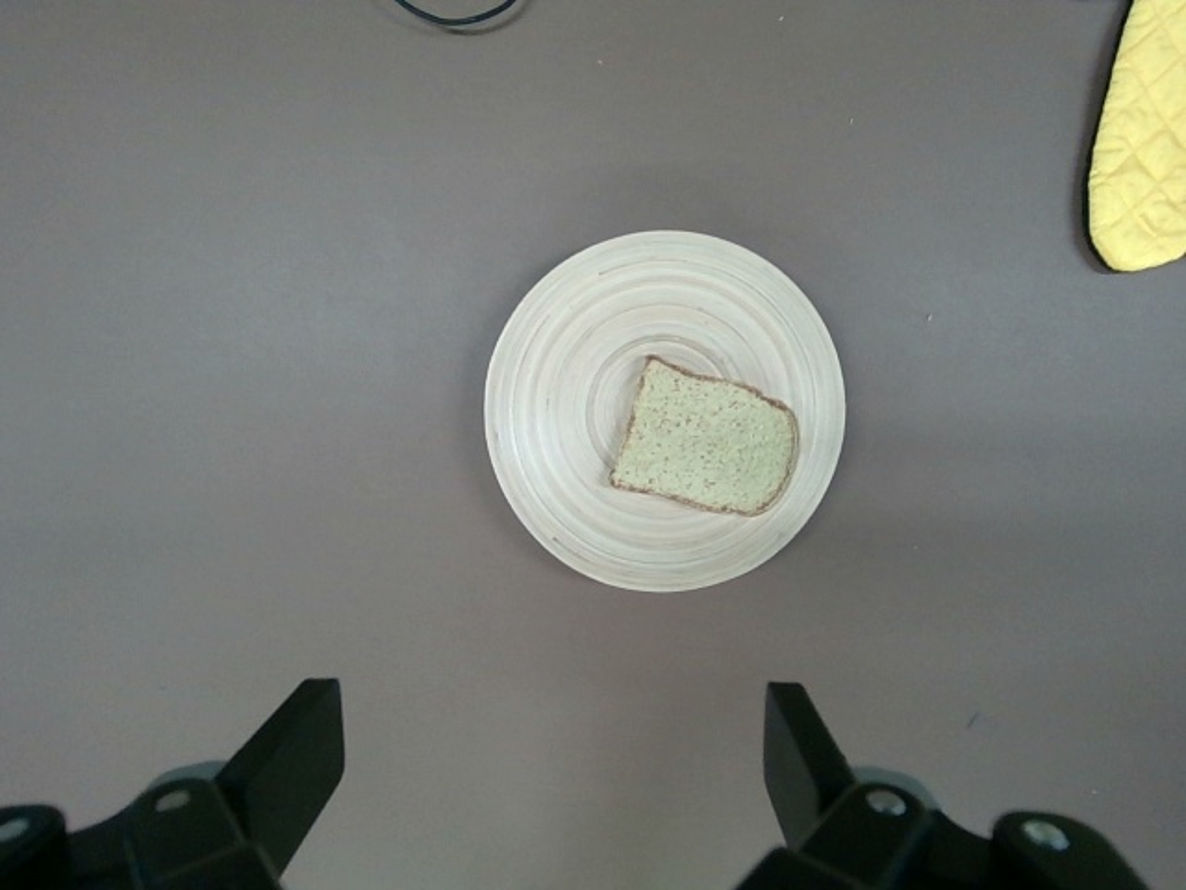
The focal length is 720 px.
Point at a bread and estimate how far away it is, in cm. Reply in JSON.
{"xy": [710, 444], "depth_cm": 61.0}
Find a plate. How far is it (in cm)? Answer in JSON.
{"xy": [686, 297], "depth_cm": 60.8}
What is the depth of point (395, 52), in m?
0.603
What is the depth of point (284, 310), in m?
0.630
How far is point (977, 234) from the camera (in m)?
0.618
